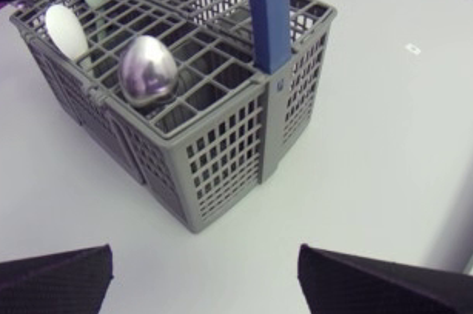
1. If a cursor that belongs on the white spoon seen at (x=65, y=28) sat on the metal spoon seen at (x=148, y=65) instead, which way would it be off, left or right?
right
2. If the photo were rotated 180 degrees, would the white spoon seen at (x=65, y=28) be to the left or right of the metal spoon seen at (x=148, y=65)?
right
